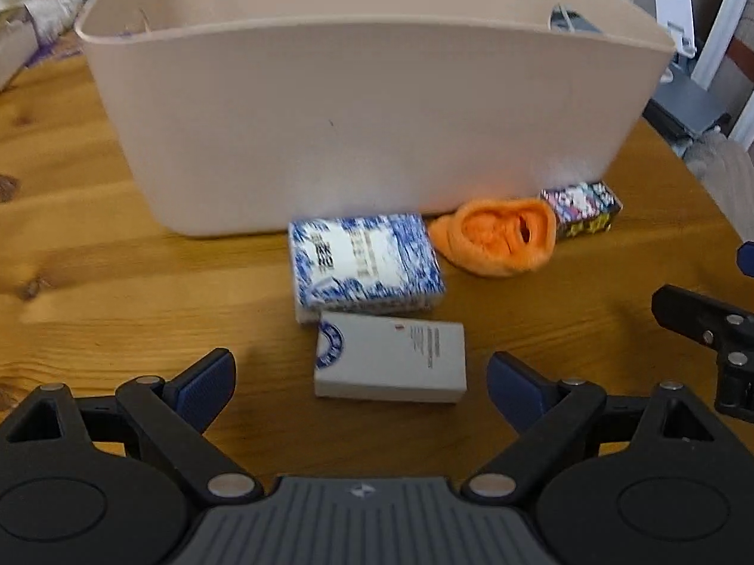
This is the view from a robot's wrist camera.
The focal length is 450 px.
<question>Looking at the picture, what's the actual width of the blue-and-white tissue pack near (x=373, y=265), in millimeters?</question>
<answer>63 millimeters.</answer>
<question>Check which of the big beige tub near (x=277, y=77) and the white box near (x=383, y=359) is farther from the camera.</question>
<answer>The white box.</answer>
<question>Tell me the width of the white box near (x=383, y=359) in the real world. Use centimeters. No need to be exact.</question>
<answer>3 centimeters.</answer>
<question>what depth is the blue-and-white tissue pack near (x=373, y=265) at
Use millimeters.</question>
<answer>190 millimeters.</answer>
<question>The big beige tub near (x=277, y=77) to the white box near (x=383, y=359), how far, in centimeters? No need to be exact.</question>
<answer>11 centimeters.</answer>
